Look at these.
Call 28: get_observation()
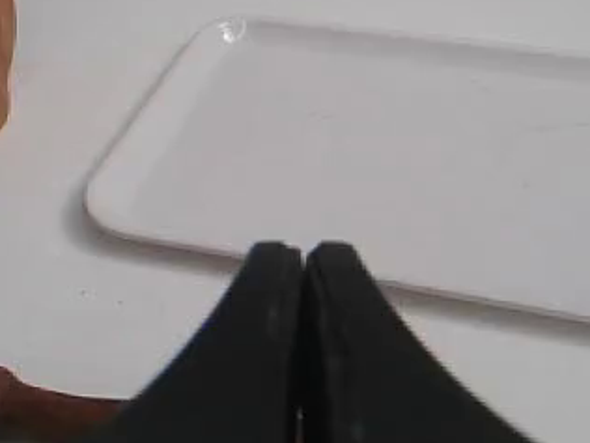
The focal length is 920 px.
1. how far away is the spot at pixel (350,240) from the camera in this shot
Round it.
Around 16 inches.
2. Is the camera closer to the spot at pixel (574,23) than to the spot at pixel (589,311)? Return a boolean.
False
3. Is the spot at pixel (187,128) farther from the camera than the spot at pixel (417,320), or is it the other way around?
The spot at pixel (187,128).
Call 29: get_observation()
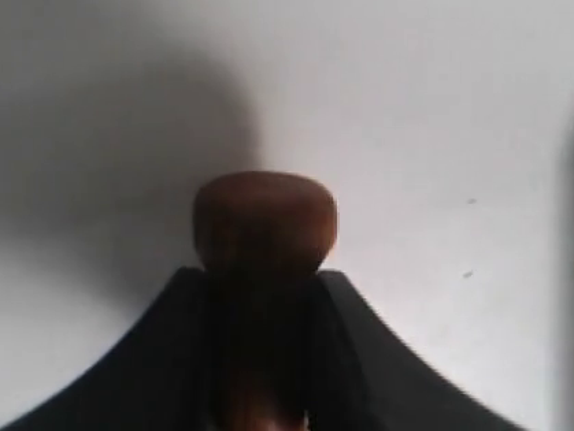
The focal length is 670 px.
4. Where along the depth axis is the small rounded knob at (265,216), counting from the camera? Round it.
Around 4 inches.
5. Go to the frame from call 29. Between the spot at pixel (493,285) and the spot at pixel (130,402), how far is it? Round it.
Around 4 inches.
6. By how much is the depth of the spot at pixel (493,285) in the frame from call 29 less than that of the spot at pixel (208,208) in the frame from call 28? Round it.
10 inches.
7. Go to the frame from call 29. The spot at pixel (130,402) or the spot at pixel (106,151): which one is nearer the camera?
The spot at pixel (130,402).
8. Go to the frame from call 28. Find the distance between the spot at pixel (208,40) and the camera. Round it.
Around 21 inches.
